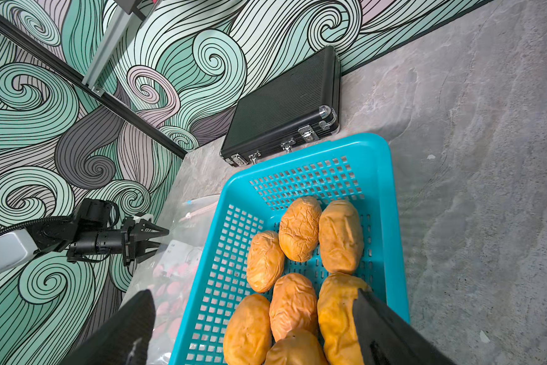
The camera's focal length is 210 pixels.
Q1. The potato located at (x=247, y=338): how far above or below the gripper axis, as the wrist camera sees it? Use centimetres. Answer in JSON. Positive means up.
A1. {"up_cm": -20.1}

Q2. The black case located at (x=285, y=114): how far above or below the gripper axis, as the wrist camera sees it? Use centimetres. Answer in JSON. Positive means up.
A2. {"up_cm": 0.9}

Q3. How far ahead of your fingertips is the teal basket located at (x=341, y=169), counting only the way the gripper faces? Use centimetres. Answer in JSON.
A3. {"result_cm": 20.2}

